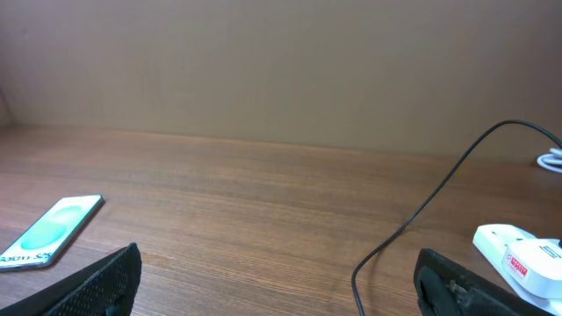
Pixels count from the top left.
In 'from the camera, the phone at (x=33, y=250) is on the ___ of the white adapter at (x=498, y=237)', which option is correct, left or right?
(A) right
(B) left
B
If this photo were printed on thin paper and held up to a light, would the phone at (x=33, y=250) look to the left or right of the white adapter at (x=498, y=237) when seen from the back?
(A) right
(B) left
A
